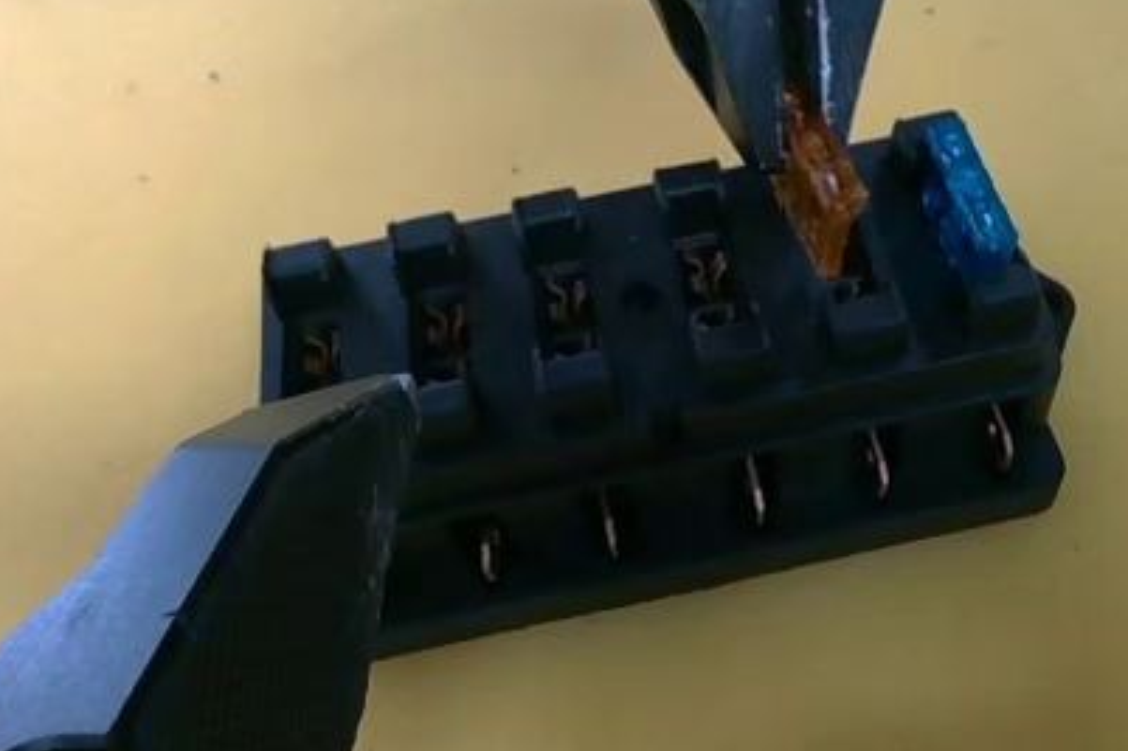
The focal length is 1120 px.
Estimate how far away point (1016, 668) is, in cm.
12.6
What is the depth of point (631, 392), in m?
0.120
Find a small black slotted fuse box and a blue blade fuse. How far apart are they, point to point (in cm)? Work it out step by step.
Small black slotted fuse box: pixel (665, 412), depth ≈ 11.9 cm
Blue blade fuse: pixel (977, 229), depth ≈ 11.9 cm
Difference in the image plane ≈ 3.9 cm
Depth difference = 11.9 - 11.9 = 0.0 cm
Distance = √(difference in the image plane² + depth difference²) = √(3.9² + 0.0²) = 3.9 cm
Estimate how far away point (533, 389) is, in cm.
12.1
